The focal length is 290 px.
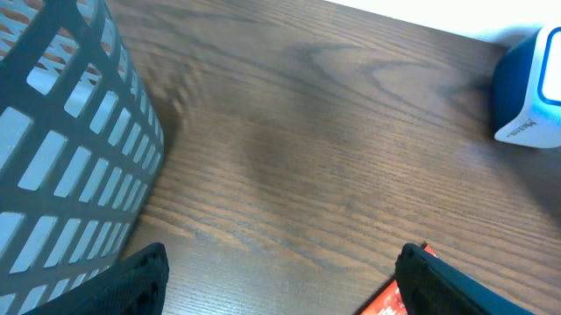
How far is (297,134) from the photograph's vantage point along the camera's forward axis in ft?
1.12

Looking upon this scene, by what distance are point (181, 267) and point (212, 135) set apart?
0.480ft

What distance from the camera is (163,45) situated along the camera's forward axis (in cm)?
36.1

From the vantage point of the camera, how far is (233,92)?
35.1cm

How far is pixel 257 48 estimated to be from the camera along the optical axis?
37.2 cm

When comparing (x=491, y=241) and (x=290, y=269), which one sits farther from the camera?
(x=491, y=241)

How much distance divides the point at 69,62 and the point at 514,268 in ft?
1.44

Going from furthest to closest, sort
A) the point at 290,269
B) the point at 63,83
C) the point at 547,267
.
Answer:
the point at 547,267 > the point at 290,269 > the point at 63,83

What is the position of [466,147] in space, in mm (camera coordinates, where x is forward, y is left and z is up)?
(358, -233, 13)

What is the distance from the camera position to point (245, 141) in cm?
33.4

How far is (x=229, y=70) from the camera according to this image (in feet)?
1.18

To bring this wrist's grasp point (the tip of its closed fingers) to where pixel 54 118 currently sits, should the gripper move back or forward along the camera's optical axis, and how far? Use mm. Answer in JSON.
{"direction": "forward", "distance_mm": 27}

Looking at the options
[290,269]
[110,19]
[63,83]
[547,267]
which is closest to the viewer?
[63,83]

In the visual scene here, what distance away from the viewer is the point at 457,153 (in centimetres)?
35.4

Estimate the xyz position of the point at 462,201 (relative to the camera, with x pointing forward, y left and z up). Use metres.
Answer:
(0.336, -0.214, -0.052)

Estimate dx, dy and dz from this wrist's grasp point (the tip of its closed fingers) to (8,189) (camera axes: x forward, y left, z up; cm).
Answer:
(1.5, 10.7, 2.1)

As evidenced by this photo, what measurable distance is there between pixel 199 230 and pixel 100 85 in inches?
7.57

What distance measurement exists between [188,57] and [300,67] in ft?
0.47

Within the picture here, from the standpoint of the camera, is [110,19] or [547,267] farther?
[547,267]

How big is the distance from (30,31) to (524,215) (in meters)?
0.46

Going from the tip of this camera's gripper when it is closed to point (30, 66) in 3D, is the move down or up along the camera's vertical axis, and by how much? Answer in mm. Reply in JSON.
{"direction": "up", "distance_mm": 67}

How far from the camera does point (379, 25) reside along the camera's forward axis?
40.2 centimetres

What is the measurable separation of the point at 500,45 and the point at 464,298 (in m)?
0.49

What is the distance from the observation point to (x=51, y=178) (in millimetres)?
131

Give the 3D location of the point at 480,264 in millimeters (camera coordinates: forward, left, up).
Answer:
(317, -223, -120)

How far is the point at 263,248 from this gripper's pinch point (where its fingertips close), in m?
0.21

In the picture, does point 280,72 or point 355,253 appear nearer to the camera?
point 355,253
